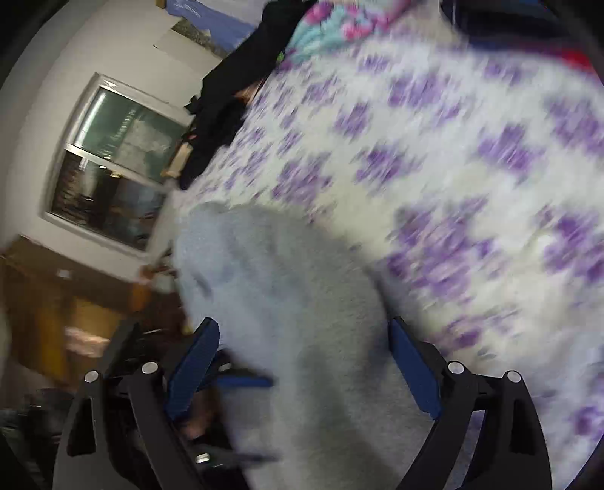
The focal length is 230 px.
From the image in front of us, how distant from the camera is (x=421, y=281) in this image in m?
0.13

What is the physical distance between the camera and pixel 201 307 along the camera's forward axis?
0.766 ft

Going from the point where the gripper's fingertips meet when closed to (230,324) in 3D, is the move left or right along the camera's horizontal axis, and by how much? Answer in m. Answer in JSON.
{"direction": "left", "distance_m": 0.069}

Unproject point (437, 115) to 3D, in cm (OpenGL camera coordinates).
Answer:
(11.3, 11.9, -14.4)

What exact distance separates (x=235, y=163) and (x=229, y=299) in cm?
32.8

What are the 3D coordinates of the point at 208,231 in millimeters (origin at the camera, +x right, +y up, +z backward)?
(-92, 25, -213)

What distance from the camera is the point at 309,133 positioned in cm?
25.5

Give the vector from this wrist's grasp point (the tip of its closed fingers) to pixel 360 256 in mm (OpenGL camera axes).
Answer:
(40, 37, -35)

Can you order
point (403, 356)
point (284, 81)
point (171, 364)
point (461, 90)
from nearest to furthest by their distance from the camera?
point (171, 364), point (403, 356), point (461, 90), point (284, 81)

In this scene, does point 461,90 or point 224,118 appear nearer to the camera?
point 461,90

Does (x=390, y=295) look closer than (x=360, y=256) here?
Yes

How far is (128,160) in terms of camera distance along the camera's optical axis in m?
1.33

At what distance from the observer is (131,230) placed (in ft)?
5.26

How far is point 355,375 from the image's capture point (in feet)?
0.38

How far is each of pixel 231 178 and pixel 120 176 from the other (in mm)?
1692

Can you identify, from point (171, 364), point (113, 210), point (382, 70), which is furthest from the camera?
point (113, 210)

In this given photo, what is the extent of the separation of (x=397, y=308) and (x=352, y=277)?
0.03 m

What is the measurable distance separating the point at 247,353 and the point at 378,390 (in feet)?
0.41

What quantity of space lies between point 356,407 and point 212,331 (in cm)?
8.9

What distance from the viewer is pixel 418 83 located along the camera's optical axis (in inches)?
6.43

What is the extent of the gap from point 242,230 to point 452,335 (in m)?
0.17

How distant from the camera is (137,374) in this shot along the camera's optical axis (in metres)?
0.06

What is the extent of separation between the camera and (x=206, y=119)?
59.5 cm

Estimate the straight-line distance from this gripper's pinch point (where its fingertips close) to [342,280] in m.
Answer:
0.03

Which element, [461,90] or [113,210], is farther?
[113,210]

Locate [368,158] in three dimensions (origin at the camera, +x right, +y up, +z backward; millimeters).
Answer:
(58, 88, -188)

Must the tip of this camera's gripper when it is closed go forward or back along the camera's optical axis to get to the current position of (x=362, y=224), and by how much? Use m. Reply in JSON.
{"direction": "forward", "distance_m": 0.043}
